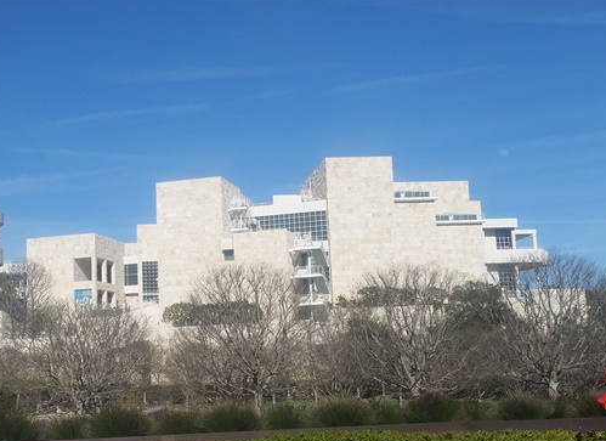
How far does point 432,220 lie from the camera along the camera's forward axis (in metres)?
56.3

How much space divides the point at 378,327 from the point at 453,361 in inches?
126

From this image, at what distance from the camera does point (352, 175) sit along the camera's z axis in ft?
186

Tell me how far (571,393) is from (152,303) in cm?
3443

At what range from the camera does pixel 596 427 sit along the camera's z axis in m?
19.9

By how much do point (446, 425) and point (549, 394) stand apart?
14.7m

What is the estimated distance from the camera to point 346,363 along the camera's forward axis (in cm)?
3355

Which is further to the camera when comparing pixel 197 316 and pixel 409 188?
pixel 409 188

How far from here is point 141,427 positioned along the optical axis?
19373 mm

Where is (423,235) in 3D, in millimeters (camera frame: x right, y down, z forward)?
(7792, 955, 56293)

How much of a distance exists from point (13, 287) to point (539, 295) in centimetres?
3762

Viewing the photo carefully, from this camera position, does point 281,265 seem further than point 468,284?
Yes

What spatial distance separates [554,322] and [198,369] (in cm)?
1412

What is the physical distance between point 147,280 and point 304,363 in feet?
108

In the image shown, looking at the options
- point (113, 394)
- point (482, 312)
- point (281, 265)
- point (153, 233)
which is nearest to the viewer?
point (113, 394)

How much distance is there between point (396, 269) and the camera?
4554 cm

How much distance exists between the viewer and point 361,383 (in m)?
34.3

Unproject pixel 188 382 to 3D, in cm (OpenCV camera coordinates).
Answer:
(-447, 633, 3352)

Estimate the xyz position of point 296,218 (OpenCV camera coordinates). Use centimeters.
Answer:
(-43, -16, 6042)

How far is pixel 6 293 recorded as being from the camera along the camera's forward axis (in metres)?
57.8

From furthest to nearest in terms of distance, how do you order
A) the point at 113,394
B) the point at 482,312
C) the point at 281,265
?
the point at 281,265 → the point at 482,312 → the point at 113,394

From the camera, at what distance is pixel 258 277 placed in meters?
38.9

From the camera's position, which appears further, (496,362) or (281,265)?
(281,265)
